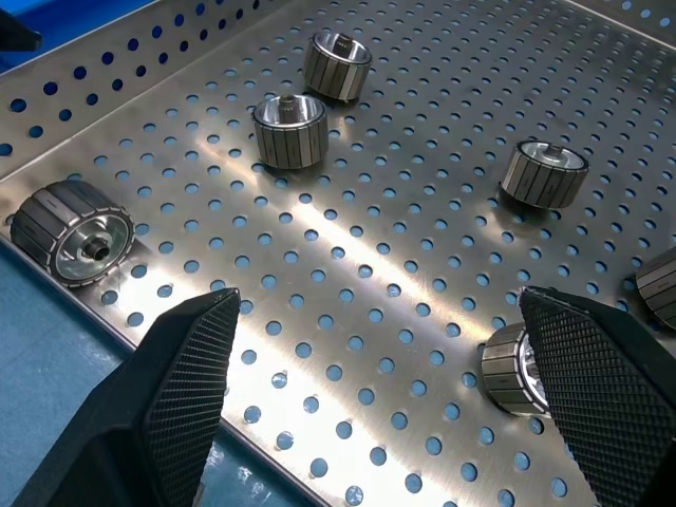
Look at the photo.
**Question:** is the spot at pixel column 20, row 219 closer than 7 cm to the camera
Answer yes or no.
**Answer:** no

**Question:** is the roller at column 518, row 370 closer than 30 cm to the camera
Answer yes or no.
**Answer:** yes

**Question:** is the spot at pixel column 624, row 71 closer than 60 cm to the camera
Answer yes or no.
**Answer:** yes

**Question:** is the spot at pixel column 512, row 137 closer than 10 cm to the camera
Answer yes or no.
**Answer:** no

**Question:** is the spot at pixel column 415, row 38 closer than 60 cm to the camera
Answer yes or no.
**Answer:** yes

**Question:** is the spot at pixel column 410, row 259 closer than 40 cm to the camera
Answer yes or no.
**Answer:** yes

